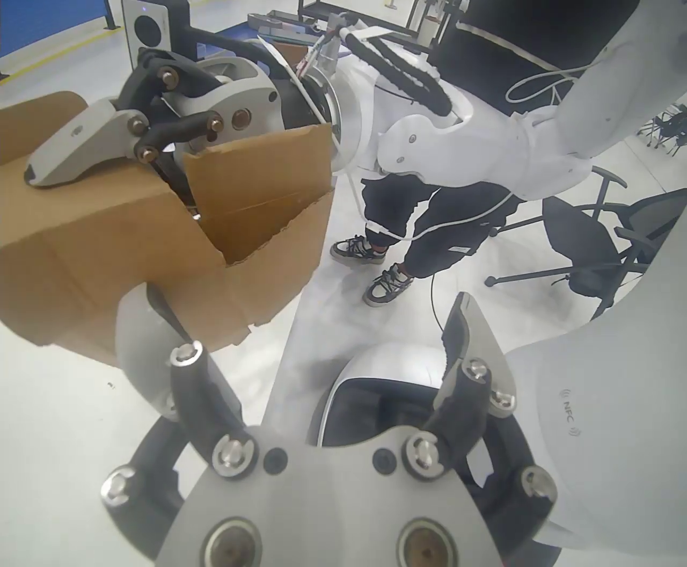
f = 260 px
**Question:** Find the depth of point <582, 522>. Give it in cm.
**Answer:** 19.8 cm

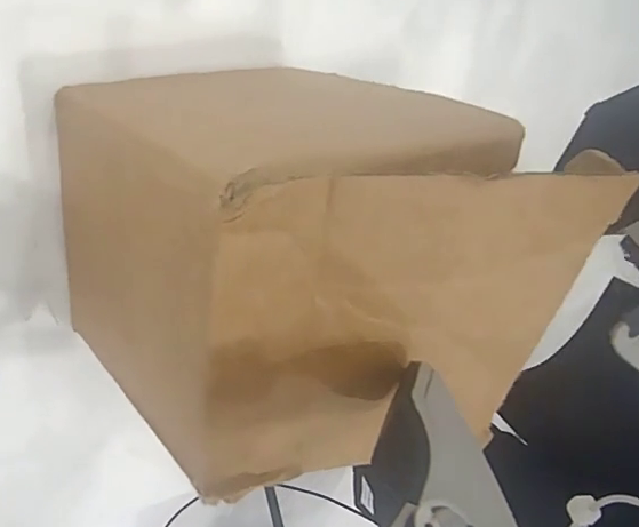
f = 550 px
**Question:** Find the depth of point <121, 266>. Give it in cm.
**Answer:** 12.1 cm

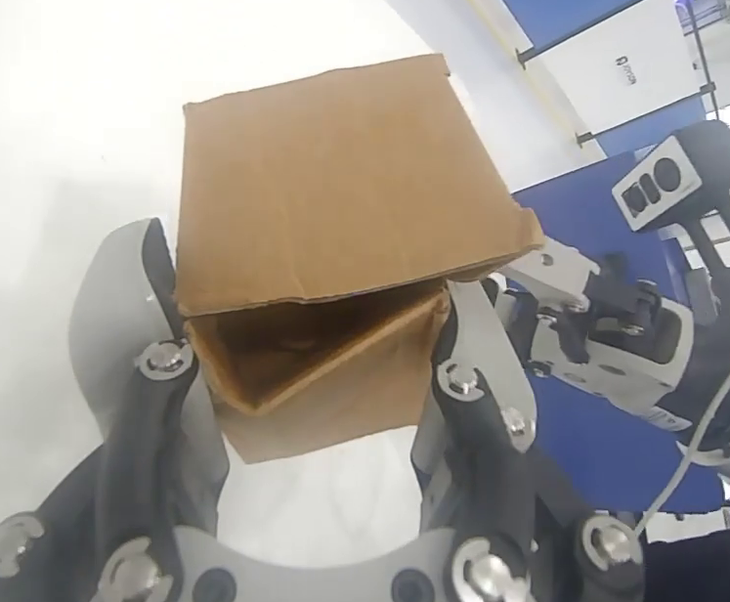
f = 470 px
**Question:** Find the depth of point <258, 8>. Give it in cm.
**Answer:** 31.1 cm

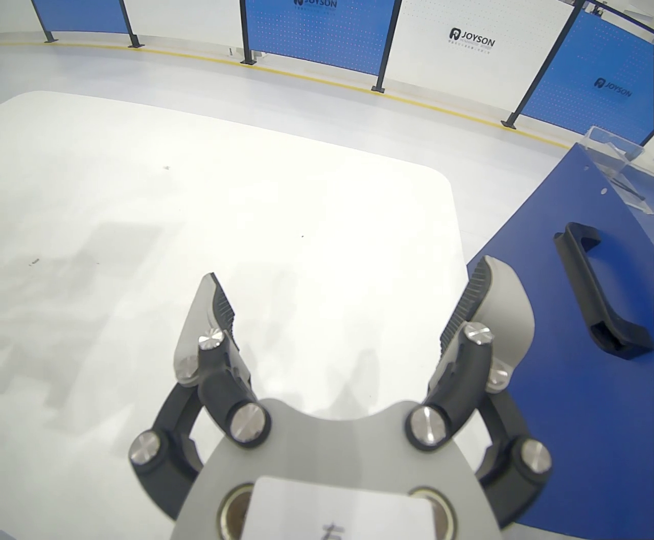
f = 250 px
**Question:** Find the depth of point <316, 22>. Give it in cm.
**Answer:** 233.1 cm

